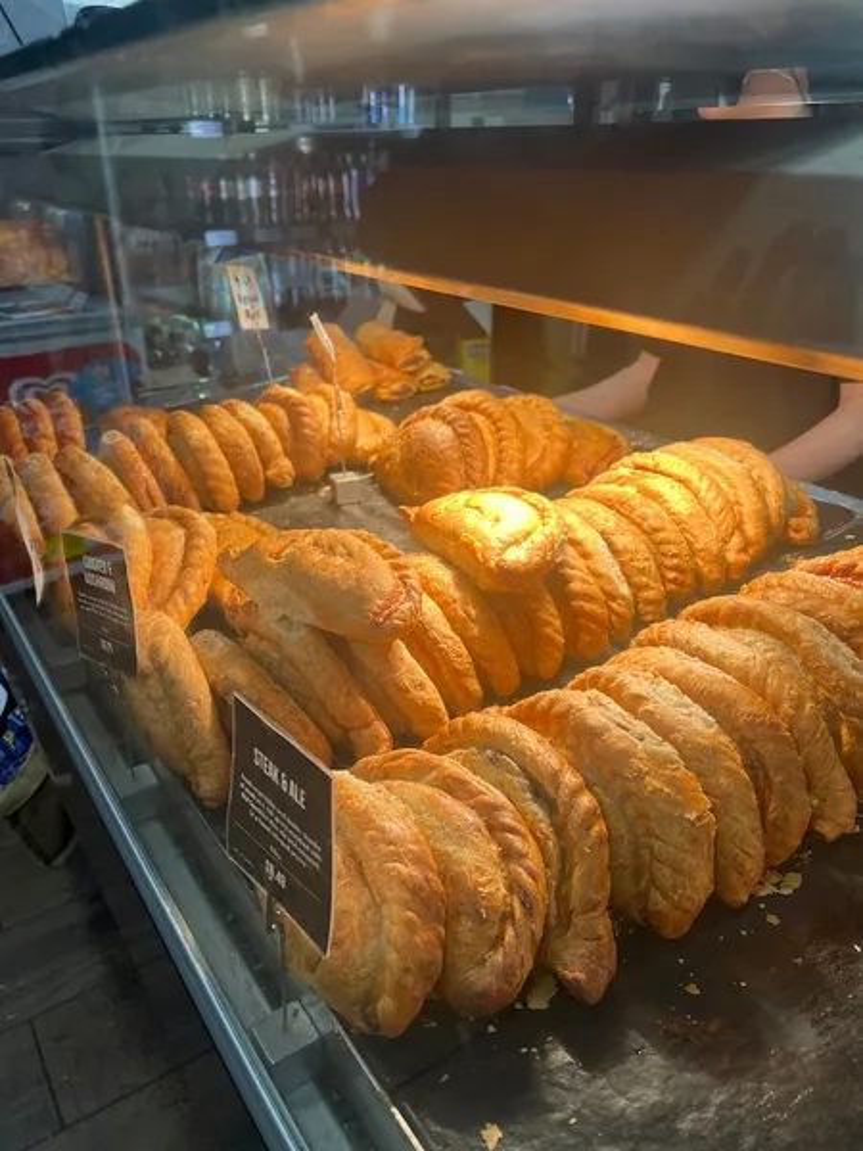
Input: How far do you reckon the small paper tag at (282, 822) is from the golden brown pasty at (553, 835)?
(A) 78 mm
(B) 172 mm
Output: B
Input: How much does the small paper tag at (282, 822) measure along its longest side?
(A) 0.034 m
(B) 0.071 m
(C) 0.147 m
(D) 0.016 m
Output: C
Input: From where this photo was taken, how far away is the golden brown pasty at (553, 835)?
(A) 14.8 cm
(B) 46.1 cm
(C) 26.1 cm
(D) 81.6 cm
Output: D
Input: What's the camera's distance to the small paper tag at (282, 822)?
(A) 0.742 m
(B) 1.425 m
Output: A
